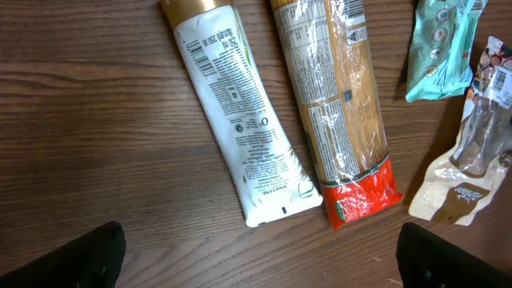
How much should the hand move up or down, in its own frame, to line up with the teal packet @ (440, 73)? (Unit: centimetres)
2.2 cm up.
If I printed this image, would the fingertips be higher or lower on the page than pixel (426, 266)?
Higher.
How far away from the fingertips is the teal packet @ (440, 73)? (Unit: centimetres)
Approximately 27.8 cm.
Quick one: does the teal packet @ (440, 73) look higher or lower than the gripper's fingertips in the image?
Higher.
